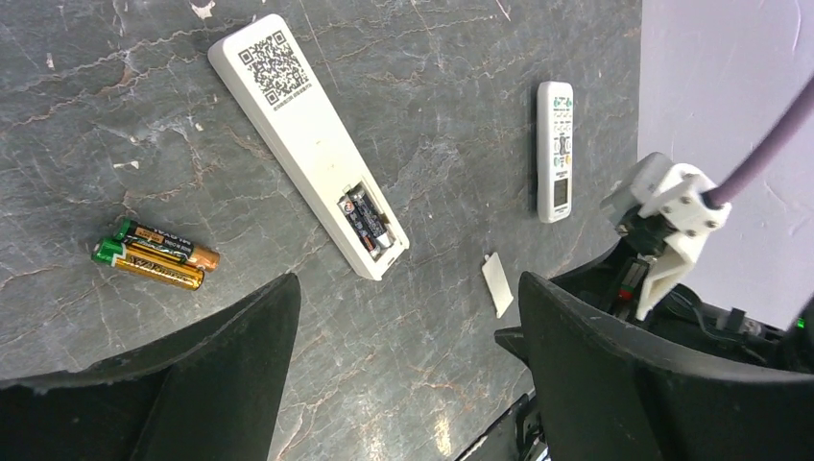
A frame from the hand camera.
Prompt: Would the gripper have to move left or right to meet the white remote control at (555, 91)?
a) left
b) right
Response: b

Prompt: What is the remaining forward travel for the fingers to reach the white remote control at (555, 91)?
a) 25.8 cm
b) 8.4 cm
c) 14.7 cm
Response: a

